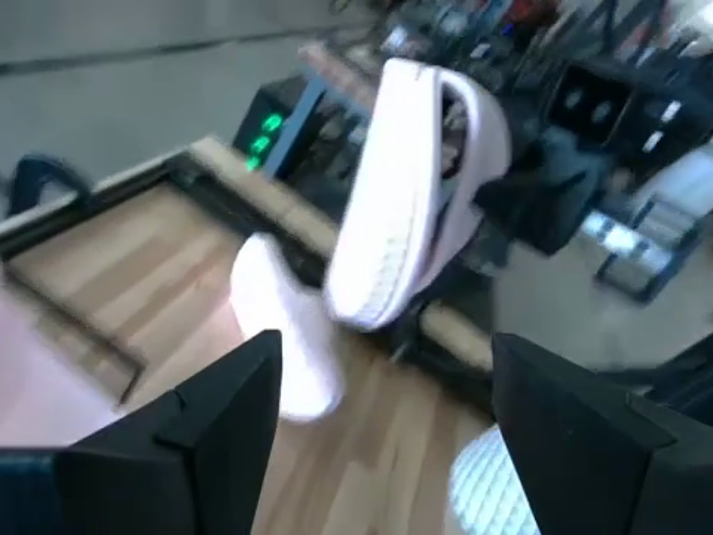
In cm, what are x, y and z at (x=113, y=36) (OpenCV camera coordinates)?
(-136.8, -130.1, 268.2)

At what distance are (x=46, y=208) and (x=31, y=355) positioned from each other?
32.6 cm

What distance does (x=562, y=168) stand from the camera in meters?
0.30

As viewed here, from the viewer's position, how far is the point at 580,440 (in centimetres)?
7.3

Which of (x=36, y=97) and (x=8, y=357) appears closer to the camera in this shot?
(x=8, y=357)

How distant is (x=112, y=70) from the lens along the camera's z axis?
95.90 inches

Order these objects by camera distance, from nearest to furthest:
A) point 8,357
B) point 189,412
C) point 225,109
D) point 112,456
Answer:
point 112,456
point 189,412
point 8,357
point 225,109

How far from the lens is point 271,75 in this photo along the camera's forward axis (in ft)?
11.53

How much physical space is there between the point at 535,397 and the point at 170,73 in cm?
308.2

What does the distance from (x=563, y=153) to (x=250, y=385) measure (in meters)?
0.29

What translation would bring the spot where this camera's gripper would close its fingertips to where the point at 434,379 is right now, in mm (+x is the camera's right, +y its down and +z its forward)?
(106, 145, 600)

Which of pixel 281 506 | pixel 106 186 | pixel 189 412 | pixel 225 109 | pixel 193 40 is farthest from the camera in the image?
pixel 193 40

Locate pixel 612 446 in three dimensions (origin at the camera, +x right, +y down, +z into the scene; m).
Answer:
(0.035, 0.025, 0.066)

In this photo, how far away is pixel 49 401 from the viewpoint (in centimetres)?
26.1

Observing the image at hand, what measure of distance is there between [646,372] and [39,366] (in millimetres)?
665

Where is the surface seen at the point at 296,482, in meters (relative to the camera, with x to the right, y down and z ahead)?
(-0.060, 0.214, 0.475)

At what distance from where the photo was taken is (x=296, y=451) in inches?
19.71

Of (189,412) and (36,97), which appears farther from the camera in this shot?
(36,97)

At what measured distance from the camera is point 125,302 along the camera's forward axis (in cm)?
51.2

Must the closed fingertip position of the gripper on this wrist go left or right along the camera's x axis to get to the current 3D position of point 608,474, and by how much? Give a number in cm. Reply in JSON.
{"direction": "right", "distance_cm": 2.6}

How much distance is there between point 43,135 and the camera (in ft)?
6.10

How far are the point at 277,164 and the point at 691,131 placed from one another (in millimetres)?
1606

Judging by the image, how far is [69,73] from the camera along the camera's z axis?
7.292 feet

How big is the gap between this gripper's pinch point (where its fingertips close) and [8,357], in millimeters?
259

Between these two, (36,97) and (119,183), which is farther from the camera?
(36,97)

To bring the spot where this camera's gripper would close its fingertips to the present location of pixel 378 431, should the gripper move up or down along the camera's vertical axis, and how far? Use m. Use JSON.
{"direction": "down", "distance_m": 0.178}

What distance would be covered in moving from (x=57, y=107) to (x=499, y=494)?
89.01 inches
